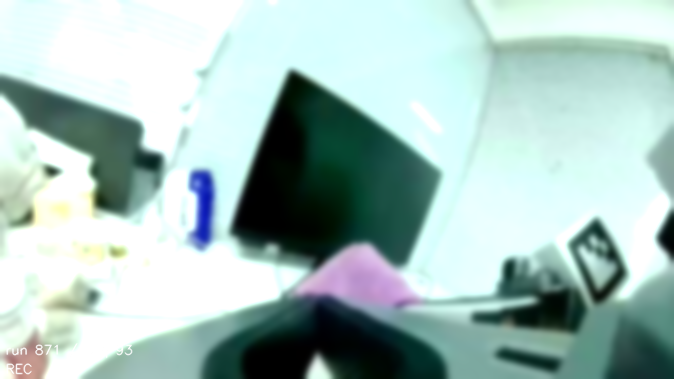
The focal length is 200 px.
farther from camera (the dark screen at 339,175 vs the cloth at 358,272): The dark screen.
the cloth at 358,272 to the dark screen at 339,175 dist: 33.7 cm.
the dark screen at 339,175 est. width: 37.9 cm.
